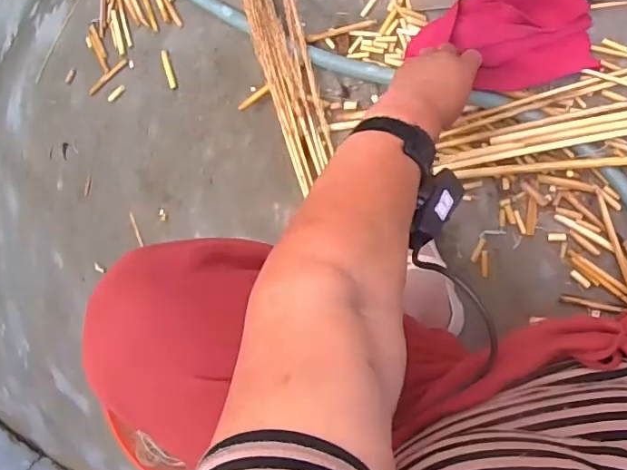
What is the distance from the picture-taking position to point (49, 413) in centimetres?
125.5

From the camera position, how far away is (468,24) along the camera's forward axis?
593 millimetres

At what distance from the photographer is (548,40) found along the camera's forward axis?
568 millimetres

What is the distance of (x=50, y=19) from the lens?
0.988 meters

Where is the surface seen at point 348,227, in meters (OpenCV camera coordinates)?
(0.020, -0.004, 0.324)

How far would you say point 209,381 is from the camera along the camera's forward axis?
33.6 centimetres

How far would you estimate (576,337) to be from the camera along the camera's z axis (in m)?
0.336

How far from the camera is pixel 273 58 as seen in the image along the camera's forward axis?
0.718 meters

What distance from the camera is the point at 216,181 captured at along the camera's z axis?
83.7cm

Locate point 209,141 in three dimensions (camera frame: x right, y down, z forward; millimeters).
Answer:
(-163, -137, 833)

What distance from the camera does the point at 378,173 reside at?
1.206ft
